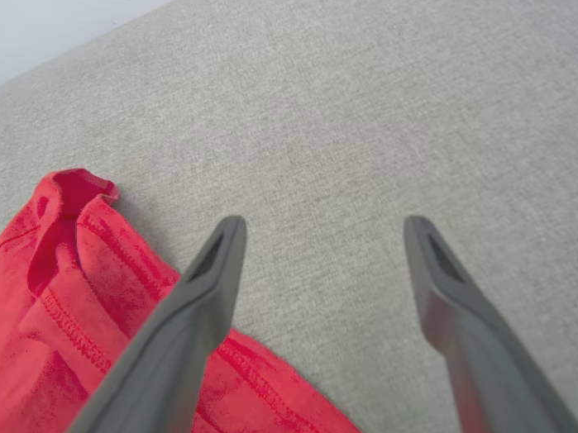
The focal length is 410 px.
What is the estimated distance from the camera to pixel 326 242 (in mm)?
188

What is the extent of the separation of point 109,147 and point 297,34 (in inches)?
5.86

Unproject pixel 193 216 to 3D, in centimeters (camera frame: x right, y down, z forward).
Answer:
(-5.0, 0.0, 22.0)

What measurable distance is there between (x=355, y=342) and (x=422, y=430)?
0.130ft

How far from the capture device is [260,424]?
157 millimetres

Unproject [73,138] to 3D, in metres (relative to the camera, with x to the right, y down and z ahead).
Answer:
(-0.154, -0.056, 0.298)

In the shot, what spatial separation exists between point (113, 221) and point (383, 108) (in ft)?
0.488

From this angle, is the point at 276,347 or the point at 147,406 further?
the point at 276,347

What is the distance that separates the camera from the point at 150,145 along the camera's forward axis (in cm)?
26.1

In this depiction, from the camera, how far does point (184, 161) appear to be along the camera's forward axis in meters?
0.243

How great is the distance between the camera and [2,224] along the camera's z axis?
0.271 m

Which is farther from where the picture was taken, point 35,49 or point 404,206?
point 35,49

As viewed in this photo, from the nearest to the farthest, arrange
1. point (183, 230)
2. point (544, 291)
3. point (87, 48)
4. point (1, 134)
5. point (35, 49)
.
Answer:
point (544, 291), point (183, 230), point (1, 134), point (87, 48), point (35, 49)

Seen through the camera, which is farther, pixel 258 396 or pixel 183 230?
pixel 183 230

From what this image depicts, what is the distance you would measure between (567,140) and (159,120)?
0.238 metres

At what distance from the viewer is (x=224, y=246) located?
9.5 centimetres

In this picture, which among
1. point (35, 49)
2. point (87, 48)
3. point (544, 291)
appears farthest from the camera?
point (35, 49)

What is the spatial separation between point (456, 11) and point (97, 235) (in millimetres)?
241

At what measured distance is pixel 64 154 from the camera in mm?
290

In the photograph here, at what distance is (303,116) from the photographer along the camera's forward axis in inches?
9.14

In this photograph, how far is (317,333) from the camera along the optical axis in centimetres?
17.1

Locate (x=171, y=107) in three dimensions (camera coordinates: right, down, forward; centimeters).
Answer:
(-7.9, -7.4, 27.7)

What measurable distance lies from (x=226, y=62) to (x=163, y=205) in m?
0.121
